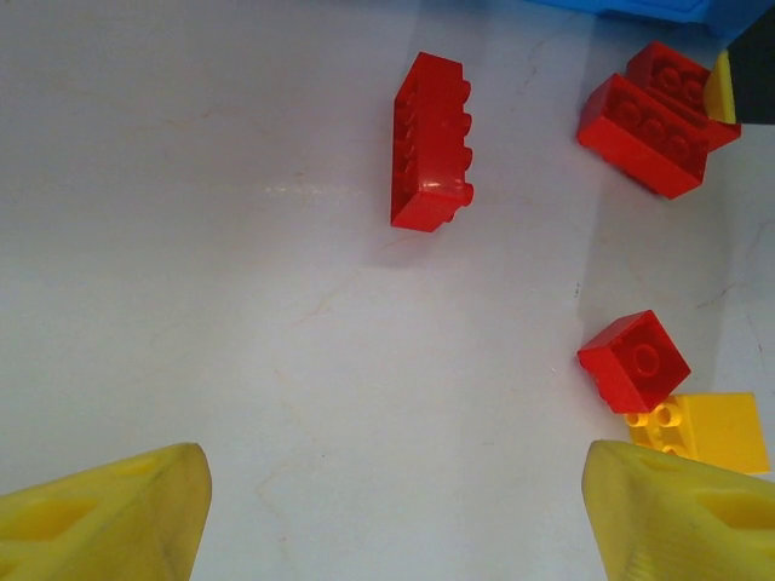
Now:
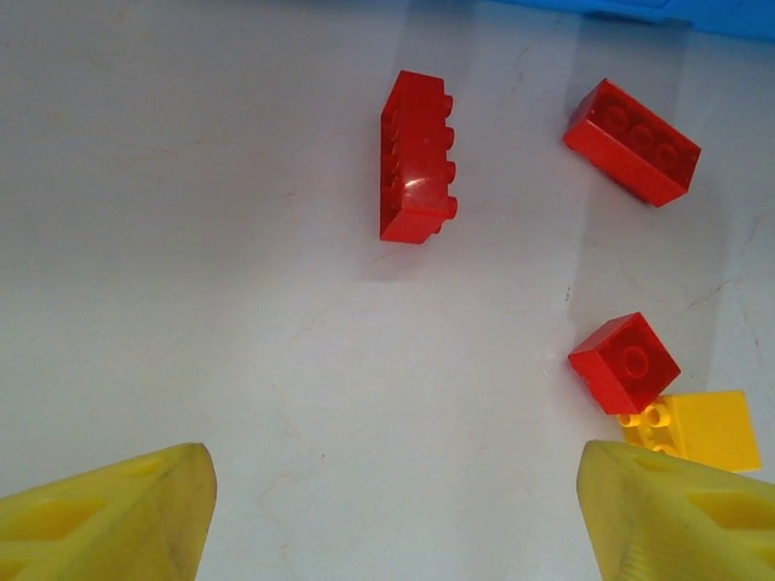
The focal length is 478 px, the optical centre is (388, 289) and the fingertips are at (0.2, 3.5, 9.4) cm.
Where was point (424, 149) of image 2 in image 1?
[441, 133]
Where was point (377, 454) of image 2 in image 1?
[381, 446]
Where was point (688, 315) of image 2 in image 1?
[695, 316]
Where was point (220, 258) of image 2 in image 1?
[225, 235]
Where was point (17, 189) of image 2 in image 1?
[14, 153]
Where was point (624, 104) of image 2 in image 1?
[635, 99]
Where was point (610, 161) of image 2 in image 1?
[623, 155]
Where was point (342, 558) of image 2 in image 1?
[342, 553]
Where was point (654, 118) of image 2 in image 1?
[665, 111]
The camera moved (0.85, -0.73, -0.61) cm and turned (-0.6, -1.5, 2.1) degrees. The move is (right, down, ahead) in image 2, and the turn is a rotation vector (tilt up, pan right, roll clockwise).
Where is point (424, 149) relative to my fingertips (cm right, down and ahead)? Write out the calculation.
Same point in image 1: (441, 133)
Lens distortion: small
With the camera's turn undone = (441, 133) rotated by (0.6, 1.5, -2.1) degrees = (448, 125)
Shift in x = 448 - 424 = 24 px
Pixels from centre = 448 - 388 = 60 px
Depth = (focal length × move right - pixels from centre × move ahead) / shift = (478 × 0.85 - 60 × (-0.61)) / 24 = (406.3 - (-36.6)) / 24 = 442.9 / 24 = 18.5 cm
Right of the camera = (x - centre x) × depth / focal length = (424 - 388) × 18.5 / 478 = 1.4 cm
Down from the camera = (y - centre y) × depth / focal length = (149 - 289) × 18.5 / 478 = -5.4 cm
From the fingertips = (right, down, depth) - fingertips = (1.4, -5.4, 18.5) - (0.2, 3.5, 9.4) = (1.2, -8.9, 9.1) cm
Would closing now pinch that exact spot? no
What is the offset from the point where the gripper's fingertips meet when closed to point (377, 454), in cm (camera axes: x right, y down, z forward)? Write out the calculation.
Same point in image 1: (381, 446)
Lens distortion: small
With the camera's turn undone = (381, 446) rotated by (0.6, 1.5, -2.1) degrees = (399, 440)
Shift in x = 399 - 377 = 22 px
Pixels from centre = 399 - 388 = 11 px
Depth = (focal length × move right - pixels from centre × move ahead) / shift = (478 × 0.85 - 11 × (-0.61)) / 22 = (406.3 - (-6.71)) / 22 = 413.01 / 22 = 18.8 cm
Right of the camera = (x - centre x) × depth / focal length = (377 - 388) × 18.8 / 478 = -0.4 cm
Down from the camera = (y - centre y) × depth / focal length = (454 - 289) × 18.8 / 478 = 6.5 cm
From the fingertips = (right, down, depth) - fingertips = (-0.4, 6.5, 18.8) - (0.2, 3.5, 9.4) = (-0.6, 3.0, 9.4) cm
Would closing now pinch that exact spot? no
